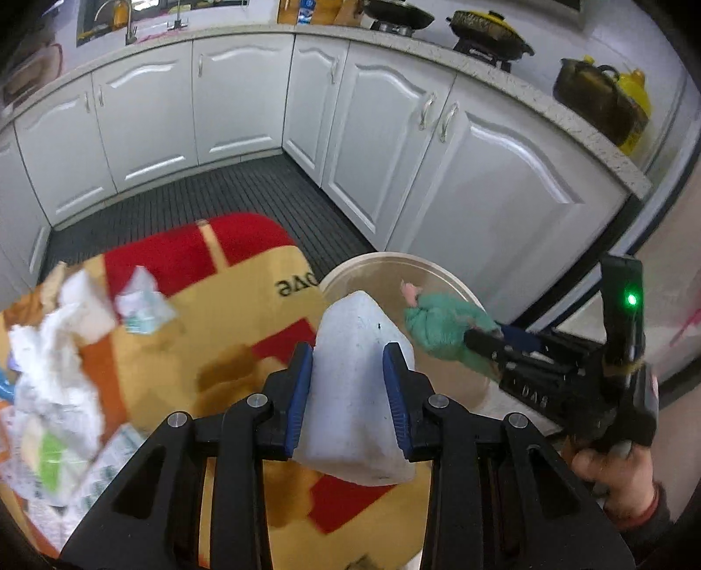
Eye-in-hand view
**Tell me how far into the scene pixel (x=330, y=504) sits, measured from the camera.
[A] 31.2 cm [B] 14.3 cm**
[B] 14.3 cm

**Please identify which of pixel (x=358, y=361) and pixel (x=374, y=247) is nearest the camera.
[A] pixel (x=374, y=247) [B] pixel (x=358, y=361)**
[B] pixel (x=358, y=361)

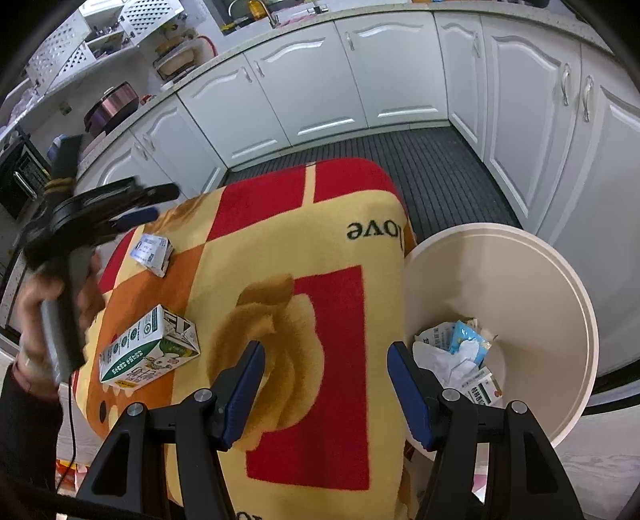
**Tell me how far into the scene pixel (x=243, y=152) sits, measured from the camera.
[A] 129.4 cm [B] 560.6 cm [C] 1167.2 cm [D] 269.3 cm**
[A] 129.4 cm

**Please identify which of pixel (x=230, y=96) and pixel (x=204, y=334) is nearest the camera.
[A] pixel (x=230, y=96) [B] pixel (x=204, y=334)**
[B] pixel (x=204, y=334)

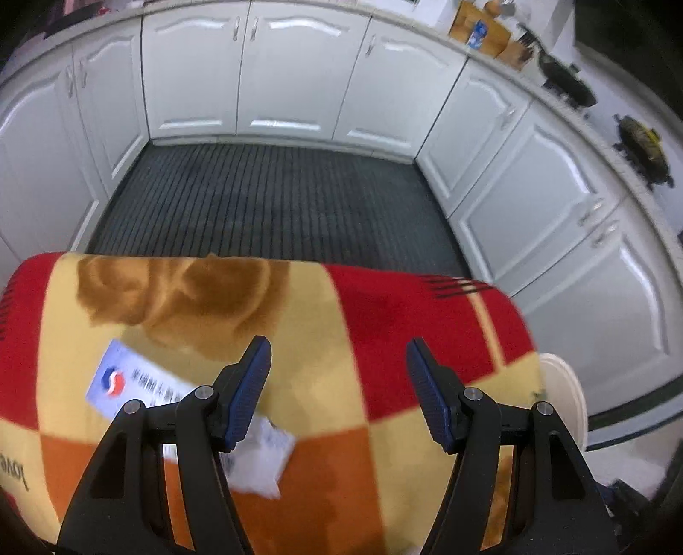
**Tell me how far into the scene pixel (x=433, y=386) sits, measured from the camera.
[A] 4.6 cm [B] 14.9 cm [C] 8.3 cm**
[C] 8.3 cm

**Please identify which of pixel (x=225, y=309) and pixel (x=290, y=487) is nearest the camera.
[A] pixel (x=225, y=309) [B] pixel (x=290, y=487)**
[B] pixel (x=290, y=487)

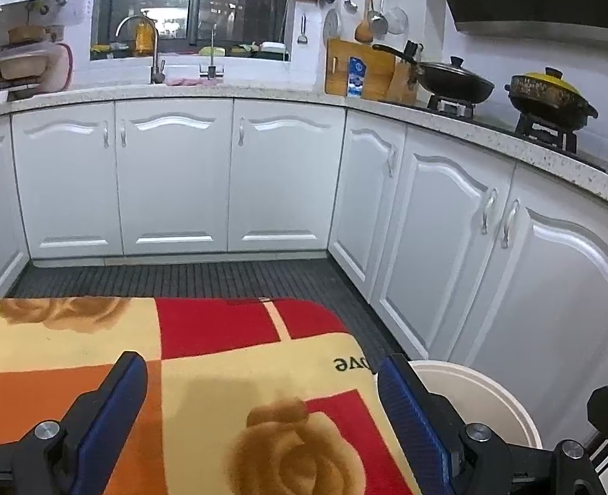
**Tell me how far into the scene pixel (x=118, y=490) sits, measured from the camera.
[A] 18.6 cm [B] 40.2 cm [C] 188.8 cm [D] 87.1 cm**
[A] 18.6 cm

**Please identify which of pixel (x=204, y=48) and pixel (x=212, y=117) is nearest the camera.
[A] pixel (x=212, y=117) [B] pixel (x=204, y=48)**
[A] pixel (x=212, y=117)

